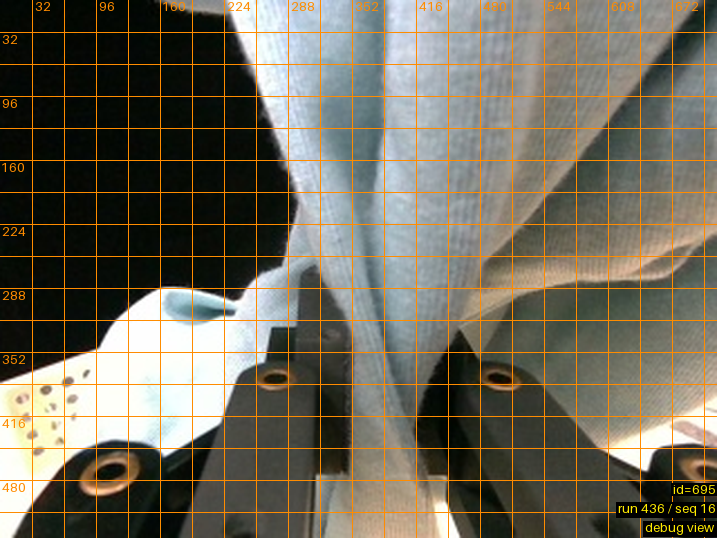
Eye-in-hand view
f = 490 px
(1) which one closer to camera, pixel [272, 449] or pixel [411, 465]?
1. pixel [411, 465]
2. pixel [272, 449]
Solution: 2
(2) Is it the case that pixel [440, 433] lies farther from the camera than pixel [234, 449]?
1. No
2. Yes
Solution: 2
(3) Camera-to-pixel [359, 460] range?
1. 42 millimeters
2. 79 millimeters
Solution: 2
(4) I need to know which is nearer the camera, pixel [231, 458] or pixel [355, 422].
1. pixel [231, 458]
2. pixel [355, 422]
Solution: 1
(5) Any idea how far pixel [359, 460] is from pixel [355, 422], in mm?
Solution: 7 millimeters
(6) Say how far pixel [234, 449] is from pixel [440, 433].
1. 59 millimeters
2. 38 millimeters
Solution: 2
